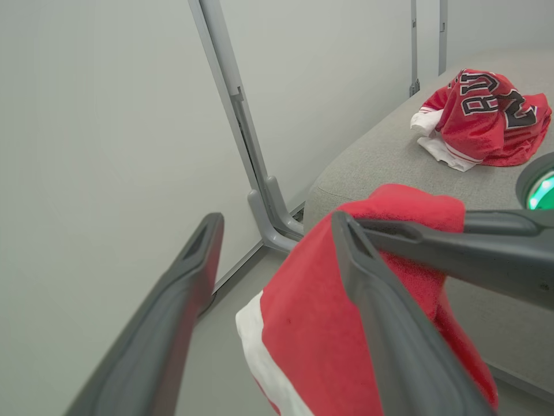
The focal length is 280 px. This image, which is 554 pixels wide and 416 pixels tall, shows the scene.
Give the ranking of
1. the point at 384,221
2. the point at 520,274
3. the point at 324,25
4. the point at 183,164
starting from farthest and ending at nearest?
the point at 324,25, the point at 183,164, the point at 384,221, the point at 520,274

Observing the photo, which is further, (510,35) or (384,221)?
(510,35)

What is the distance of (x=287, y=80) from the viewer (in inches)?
30.92

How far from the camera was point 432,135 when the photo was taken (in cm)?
44.9

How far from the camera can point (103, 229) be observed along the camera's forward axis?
1.722 feet

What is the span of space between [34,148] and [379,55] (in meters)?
1.188

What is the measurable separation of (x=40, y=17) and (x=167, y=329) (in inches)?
21.72

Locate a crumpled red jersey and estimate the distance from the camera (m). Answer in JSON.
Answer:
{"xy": [485, 118], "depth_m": 0.358}

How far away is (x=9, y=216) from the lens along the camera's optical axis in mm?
422

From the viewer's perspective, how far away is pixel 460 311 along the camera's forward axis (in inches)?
14.86

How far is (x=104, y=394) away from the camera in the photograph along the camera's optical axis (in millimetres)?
51

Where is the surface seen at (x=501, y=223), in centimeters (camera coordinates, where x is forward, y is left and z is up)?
(10.6, -8.8, -0.6)

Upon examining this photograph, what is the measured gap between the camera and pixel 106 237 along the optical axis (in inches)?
20.88

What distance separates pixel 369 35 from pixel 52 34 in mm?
1021

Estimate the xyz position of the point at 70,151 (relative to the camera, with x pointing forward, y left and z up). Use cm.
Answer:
(46.1, 34.0, 9.3)

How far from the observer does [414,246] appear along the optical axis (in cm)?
10.0

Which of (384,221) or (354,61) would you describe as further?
(354,61)

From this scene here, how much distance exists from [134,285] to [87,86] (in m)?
0.384
